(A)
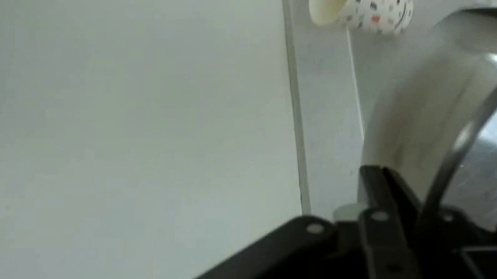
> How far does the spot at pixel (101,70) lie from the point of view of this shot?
About 51.0 centimetres.
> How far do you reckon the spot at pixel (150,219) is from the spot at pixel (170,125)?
About 10.7 centimetres.
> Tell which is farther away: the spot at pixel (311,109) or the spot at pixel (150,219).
The spot at pixel (311,109).
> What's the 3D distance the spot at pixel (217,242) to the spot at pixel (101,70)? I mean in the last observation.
About 22.3 centimetres.
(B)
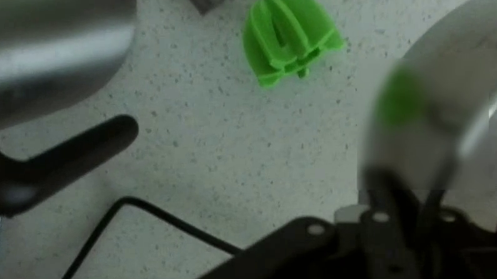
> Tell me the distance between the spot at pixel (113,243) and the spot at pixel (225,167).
About 12.9 centimetres.
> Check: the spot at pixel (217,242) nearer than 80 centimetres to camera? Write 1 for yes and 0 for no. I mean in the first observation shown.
1
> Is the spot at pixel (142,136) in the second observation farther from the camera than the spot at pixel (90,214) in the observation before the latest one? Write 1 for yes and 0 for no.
0
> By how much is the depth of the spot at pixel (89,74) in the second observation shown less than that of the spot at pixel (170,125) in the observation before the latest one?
21.9 centimetres.
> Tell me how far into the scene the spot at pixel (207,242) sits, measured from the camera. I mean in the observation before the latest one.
About 50.3 centimetres.
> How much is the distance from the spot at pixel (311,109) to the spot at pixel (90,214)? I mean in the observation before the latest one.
About 30.1 centimetres.
